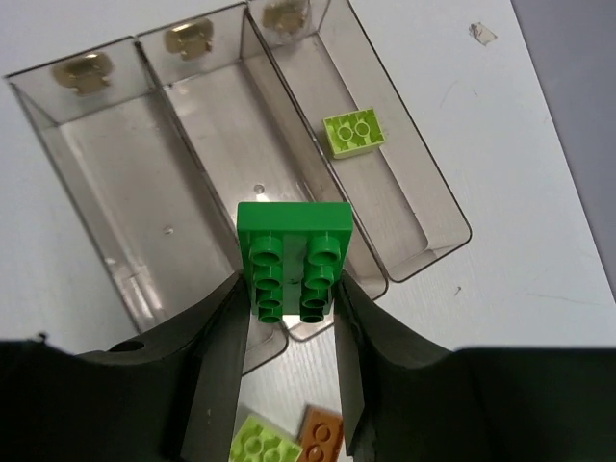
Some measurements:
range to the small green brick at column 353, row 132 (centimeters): 31.8
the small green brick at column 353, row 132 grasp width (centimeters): 4.6
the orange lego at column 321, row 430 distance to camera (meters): 0.289
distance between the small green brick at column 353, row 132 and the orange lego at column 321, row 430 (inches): 9.5
